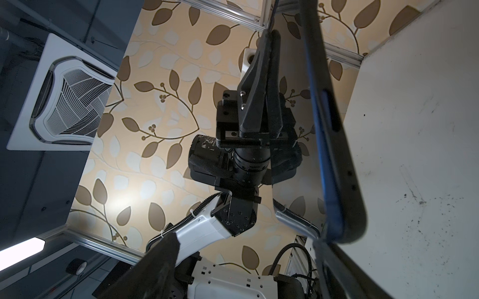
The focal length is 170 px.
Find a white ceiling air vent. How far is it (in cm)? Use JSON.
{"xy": [72, 83], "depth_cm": 159.6}
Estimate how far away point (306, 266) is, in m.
0.567
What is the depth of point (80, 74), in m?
1.646
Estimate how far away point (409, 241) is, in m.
0.293
